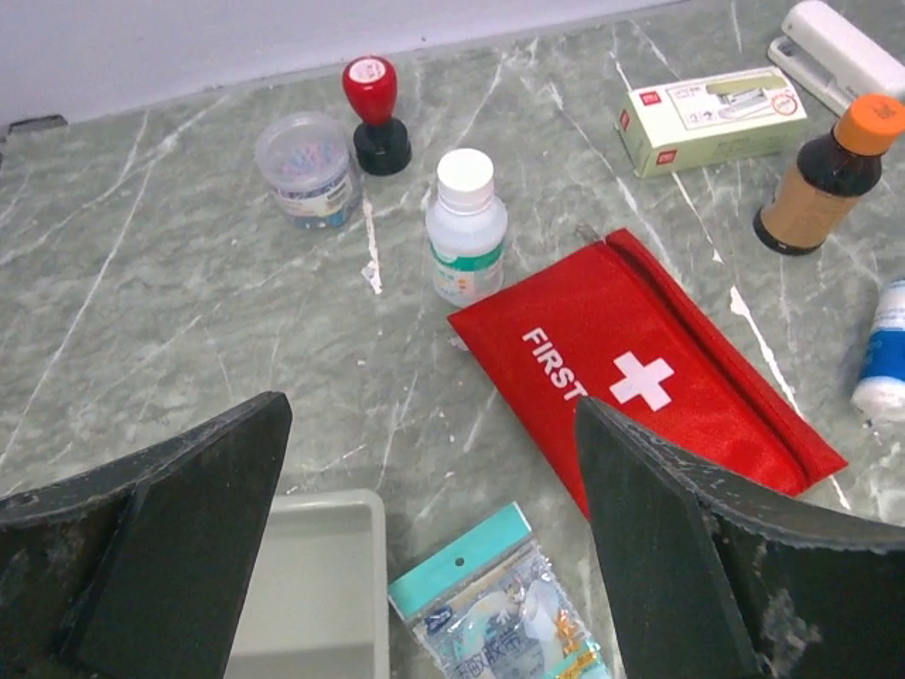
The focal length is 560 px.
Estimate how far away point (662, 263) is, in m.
0.366
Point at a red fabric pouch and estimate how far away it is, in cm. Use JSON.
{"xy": [601, 326], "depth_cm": 32.6}
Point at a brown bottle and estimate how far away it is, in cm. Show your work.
Location: (837, 169)
Endpoints: (802, 145), (859, 197)
Size in the image = √((859 - 802)² + (197 - 145)²) = 77 px
True size ≈ 4.3 cm
Depth = focal length · true size / size in the image = 560 · 4.3 / 77 = 31.3 cm
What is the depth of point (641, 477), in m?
0.104
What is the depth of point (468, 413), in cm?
32.7
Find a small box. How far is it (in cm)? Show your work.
Location: (717, 119)
Endpoints: (703, 79), (719, 162)
Size in the image = √((719 - 703)² + (162 - 79)²) = 85 px
True size ≈ 5.9 cm
Depth = focal length · true size / size in the image = 560 · 5.9 / 85 = 38.9 cm
